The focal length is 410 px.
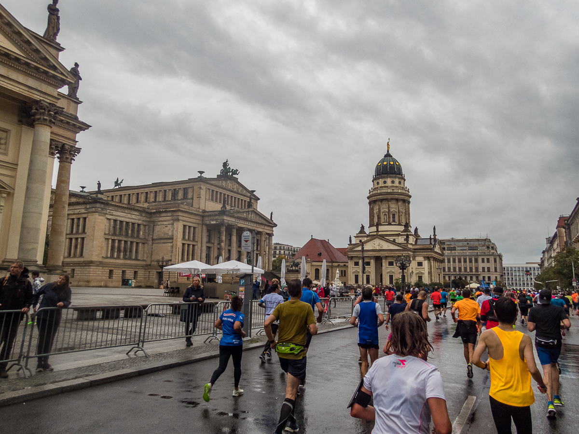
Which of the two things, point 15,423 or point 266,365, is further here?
point 266,365

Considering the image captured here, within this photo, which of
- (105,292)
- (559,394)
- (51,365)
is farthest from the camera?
(105,292)

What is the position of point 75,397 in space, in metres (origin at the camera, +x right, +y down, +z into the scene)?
(-3.47, 2.92, 6.65)

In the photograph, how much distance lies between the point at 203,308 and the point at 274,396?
6.32 metres

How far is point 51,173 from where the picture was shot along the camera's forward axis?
2694 centimetres

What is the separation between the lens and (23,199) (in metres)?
22.3

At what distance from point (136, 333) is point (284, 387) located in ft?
20.3

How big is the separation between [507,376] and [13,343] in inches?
334

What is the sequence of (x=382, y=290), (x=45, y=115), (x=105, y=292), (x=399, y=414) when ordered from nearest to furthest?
(x=399, y=414) < (x=45, y=115) < (x=105, y=292) < (x=382, y=290)

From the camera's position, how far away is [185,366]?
911 centimetres

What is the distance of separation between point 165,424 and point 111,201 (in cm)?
6067

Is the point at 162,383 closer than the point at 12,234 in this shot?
Yes

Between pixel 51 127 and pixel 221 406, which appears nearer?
pixel 221 406

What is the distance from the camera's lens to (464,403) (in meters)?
6.52

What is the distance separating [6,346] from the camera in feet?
25.4

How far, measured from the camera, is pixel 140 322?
10070mm

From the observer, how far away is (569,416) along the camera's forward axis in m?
5.98

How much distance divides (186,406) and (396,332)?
183 inches

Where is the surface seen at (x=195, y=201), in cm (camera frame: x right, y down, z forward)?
(-1678, -272, 7344)

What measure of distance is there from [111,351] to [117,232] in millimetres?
56234

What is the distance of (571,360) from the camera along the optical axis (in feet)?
35.3

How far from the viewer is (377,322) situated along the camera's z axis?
7.64 m

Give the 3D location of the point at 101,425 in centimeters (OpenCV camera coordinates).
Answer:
(-246, 273, 538)
